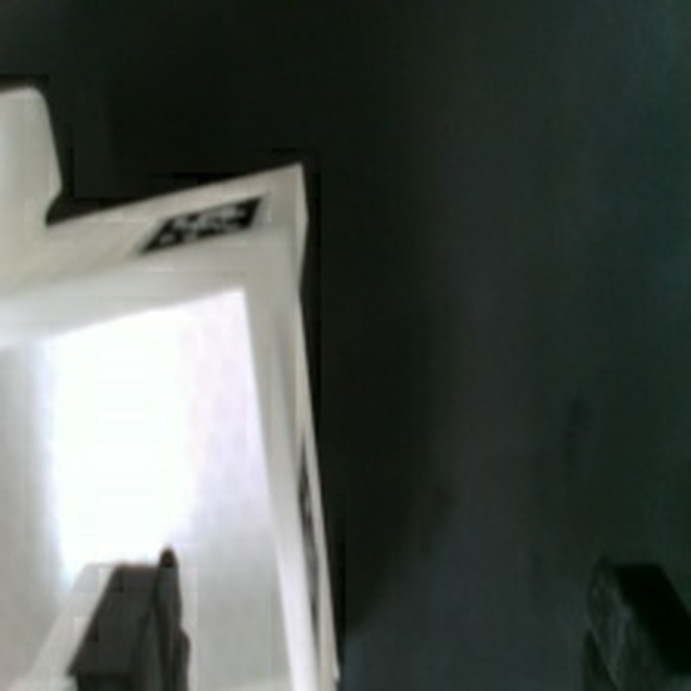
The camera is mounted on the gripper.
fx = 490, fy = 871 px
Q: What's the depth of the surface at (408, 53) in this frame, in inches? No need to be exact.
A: about 5 in
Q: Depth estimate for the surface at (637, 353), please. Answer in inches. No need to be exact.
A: about 5 in
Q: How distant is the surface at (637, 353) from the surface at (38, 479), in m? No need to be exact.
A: about 0.16 m
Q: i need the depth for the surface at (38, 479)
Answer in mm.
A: about 131 mm
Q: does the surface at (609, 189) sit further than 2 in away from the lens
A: yes
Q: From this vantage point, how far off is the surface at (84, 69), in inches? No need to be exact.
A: about 4 in
